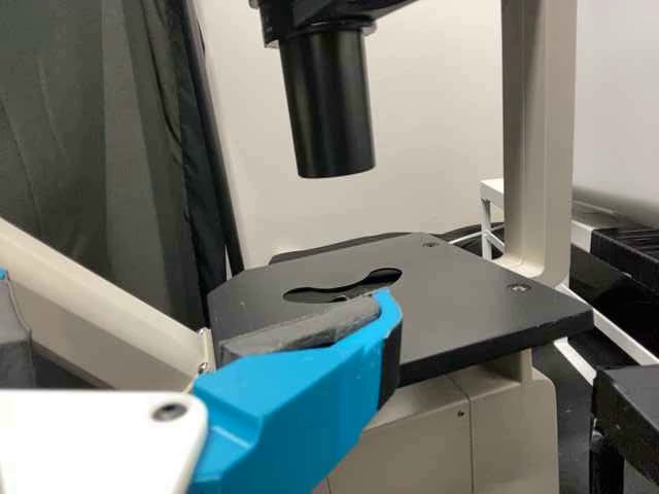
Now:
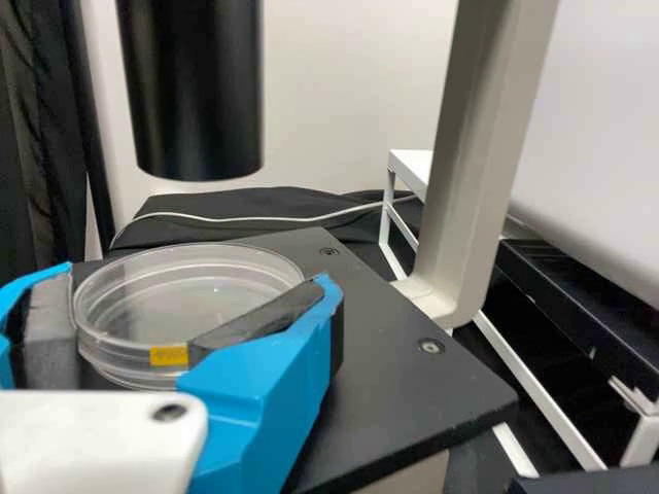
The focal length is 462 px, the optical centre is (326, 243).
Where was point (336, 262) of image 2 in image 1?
[436, 252]
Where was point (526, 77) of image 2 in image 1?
[562, 77]
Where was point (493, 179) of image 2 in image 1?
[553, 158]
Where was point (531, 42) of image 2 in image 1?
[560, 52]
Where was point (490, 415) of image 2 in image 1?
[568, 320]
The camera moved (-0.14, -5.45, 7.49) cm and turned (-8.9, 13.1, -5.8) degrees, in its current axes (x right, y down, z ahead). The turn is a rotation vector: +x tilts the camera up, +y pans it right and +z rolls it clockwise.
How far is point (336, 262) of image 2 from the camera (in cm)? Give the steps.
Same point in image 1: (436, 252)
Lens distortion: small
Without the rotation = (436, 252) rotated by (8.9, -13.1, 5.8) degrees = (331, 186)
Parallax in y = 186 - 262 = -76 px
Pixels from centre = 186 - 243 = -57 px
Depth = (focal length * move down - pixels from centre * move ahead) / parallax = (462 * (-5.45) - (-57) * 7.49) / (-76) = (-2517.9 - (-426.93)) / (-76) = -2090.97 / (-76) = 27.5 cm
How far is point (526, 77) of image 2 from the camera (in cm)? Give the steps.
Same point in image 1: (562, 77)
Lens distortion: small
Without the rotation = (562, 77) rotated by (8.9, -13.1, 5.8) degrees = (469, 30)
Parallax in x = 469 - 526 = -57 px
Pixels from centre = 469 - 326 = 143 px
Depth = (focal length * move right - pixels from centre * move ahead) / parallax = (462 * (-0.14) - 143 * 7.49) / (-57) = (-64.68 - 1071.07) / (-57) = -1135.75 / (-57) = 19.9 cm
